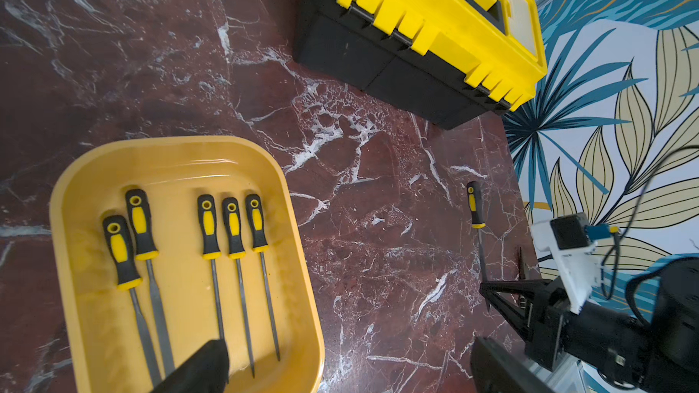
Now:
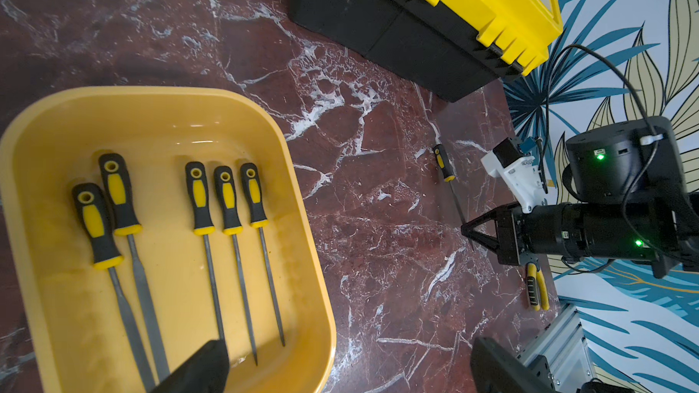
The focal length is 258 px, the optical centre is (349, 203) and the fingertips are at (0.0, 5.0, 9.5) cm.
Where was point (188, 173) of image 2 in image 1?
[199, 205]
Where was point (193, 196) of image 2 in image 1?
[203, 225]
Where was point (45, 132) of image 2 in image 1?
[86, 177]
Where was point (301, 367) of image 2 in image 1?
[293, 381]
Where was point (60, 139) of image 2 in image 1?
[96, 181]
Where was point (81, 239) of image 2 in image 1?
[108, 263]
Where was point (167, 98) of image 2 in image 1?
[185, 145]
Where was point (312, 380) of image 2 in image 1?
out of view
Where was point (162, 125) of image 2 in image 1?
[179, 163]
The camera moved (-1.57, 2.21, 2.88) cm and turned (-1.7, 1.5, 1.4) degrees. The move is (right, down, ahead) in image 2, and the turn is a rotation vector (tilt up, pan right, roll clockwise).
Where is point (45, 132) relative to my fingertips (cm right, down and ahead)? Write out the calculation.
Same point in image 1: (86, 177)
Lens distortion: small
Without the rotation = (86, 177) rotated by (1.7, -1.5, -1.4) degrees = (70, 175)
Disparity in y = 175 - 132 = 43 px
Pixels from centre = 175 - 203 = -28 px
Depth = (focal length * move down - pixels from centre * move ahead) / disparity = (258 * 2.21 - (-28) * 2.88) / 43 = (570.18 - (-80.64)) / 43 = 650.82 / 43 = 15.1 cm
Right of the camera ≈ -17.8 cm
Down from the camera ≈ -3.9 cm
From the fingertips = (right, down, depth) - fingertips = (-17.8, -3.9, 15.1) - (0.0, 5.0, 9.5) = (-17.8, -8.9, 5.6) cm
Would closing now pinch that exact spot? no
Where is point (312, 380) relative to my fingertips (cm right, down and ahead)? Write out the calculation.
Same point in image 1: out of view, so can't triangulate
Estimated depth ≈ 21.0 cm
Right of the camera ≈ -3.0 cm
Down from the camera ≈ 13.6 cm
From the fingertips = (right, down, depth) - fingertips = (-3.0, 13.6, 21.0) - (0.0, 5.0, 9.5) = (-3.0, 8.6, 11.5) cm
Would closing now pinch that exact spot? no
